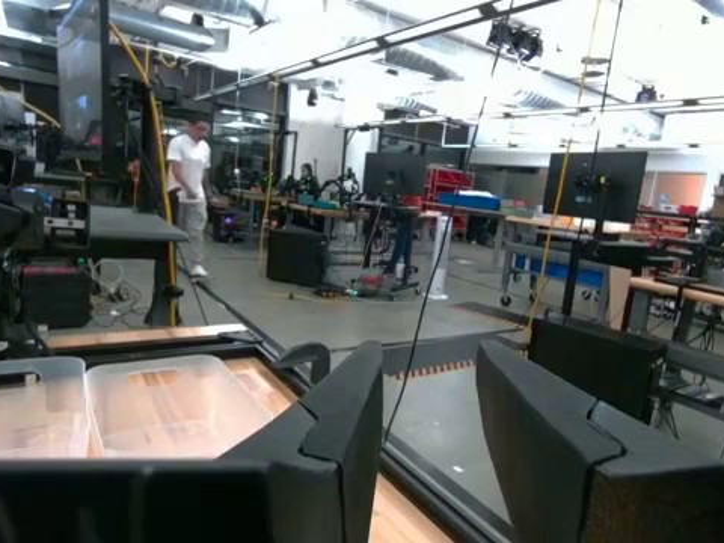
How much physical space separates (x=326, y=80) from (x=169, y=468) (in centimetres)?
603.2

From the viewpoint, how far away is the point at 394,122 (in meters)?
5.642

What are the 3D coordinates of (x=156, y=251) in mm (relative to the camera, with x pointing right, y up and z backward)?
(-483, 48, -1175)

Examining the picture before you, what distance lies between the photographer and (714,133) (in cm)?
483.1

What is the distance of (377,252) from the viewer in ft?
18.215

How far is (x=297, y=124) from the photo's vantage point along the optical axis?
18.957ft

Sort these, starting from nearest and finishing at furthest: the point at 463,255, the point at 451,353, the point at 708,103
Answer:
the point at 451,353 → the point at 708,103 → the point at 463,255

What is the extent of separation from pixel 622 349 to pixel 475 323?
7.717ft

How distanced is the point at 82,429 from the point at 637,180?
2957mm

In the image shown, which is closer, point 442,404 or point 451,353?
point 442,404

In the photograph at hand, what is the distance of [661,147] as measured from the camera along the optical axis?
5.100m

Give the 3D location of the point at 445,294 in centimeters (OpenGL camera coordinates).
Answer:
(97.7, -27.1, -562.2)

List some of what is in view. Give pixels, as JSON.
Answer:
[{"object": "person", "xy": [190, 172]}]

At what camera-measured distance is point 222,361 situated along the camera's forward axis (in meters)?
0.768

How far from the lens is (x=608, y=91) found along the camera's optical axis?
521.9 cm

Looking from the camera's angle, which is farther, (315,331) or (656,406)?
(315,331)

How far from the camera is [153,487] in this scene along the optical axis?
0.035m

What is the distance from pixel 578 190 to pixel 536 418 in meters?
3.227
